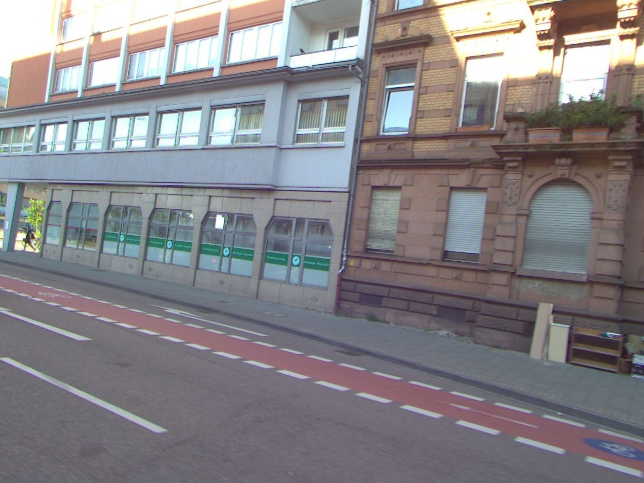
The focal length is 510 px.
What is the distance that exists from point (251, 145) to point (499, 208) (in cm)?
939

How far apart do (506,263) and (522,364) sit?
278cm

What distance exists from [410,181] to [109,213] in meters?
15.6

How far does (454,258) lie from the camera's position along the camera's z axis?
15629 millimetres

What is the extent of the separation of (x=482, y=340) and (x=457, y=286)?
83.9 inches

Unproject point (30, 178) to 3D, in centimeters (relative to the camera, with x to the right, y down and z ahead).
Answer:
(-1643, -341, 2798)

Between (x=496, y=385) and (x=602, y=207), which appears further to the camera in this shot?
(x=602, y=207)

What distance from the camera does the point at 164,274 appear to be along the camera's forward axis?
70.9 ft

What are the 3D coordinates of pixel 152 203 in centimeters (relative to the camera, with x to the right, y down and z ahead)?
(-758, -162, 2240)

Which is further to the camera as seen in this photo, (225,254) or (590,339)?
(225,254)

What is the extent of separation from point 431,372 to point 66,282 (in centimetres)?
1425

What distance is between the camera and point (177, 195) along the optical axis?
70.8 feet

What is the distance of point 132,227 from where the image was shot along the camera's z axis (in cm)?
2394

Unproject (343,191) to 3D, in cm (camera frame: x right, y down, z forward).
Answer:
(68, -161, 1698)

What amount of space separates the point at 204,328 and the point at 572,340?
844 cm

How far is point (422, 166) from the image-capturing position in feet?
50.8

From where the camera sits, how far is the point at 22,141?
29307 mm

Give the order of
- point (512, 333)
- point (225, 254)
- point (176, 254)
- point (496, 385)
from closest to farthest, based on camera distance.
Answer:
point (496, 385), point (512, 333), point (225, 254), point (176, 254)

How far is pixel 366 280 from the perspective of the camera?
16154 millimetres

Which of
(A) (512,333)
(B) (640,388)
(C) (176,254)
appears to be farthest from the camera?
(C) (176,254)

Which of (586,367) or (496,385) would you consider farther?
(586,367)

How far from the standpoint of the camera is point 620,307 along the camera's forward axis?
1201 centimetres

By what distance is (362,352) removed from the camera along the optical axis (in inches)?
436
